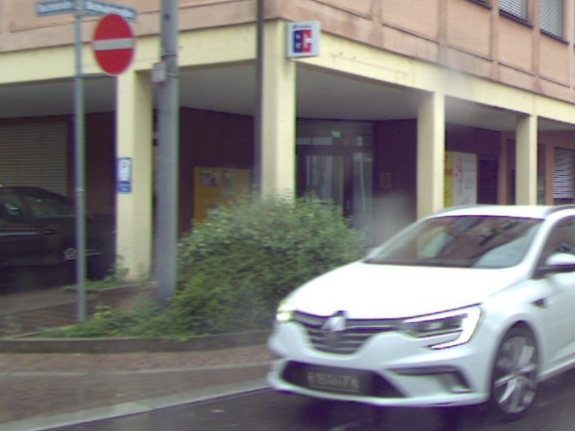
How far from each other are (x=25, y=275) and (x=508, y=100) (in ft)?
30.2

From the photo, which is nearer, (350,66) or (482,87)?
(350,66)

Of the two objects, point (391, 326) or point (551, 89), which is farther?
point (551, 89)

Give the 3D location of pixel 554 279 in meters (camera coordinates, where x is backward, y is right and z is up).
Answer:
(-6.17, 2.02, -0.48)

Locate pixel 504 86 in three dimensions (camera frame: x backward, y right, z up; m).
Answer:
(-16.28, 4.32, 2.49)

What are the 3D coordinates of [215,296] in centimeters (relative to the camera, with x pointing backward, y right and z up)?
(-873, -67, -77)

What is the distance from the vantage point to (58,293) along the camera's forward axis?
12120 mm

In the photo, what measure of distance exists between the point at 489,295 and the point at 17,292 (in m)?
8.47

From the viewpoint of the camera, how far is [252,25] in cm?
1109

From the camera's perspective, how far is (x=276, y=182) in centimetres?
1118

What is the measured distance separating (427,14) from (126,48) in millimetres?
6762

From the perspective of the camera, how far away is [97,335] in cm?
865

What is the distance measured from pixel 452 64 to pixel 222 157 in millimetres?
6226

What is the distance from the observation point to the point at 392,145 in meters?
19.3

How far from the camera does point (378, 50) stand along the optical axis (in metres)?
12.9

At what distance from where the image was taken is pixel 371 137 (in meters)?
19.7

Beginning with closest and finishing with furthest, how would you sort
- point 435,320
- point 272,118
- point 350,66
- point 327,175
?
point 435,320, point 272,118, point 350,66, point 327,175

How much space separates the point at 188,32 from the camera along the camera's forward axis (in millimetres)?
12058

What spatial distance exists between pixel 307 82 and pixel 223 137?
4858 mm

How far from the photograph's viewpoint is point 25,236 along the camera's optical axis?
41.7 feet

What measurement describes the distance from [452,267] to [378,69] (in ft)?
23.4

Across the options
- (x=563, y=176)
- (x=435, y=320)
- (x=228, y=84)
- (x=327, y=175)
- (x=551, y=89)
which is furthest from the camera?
(x=563, y=176)

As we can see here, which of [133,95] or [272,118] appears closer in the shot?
[272,118]
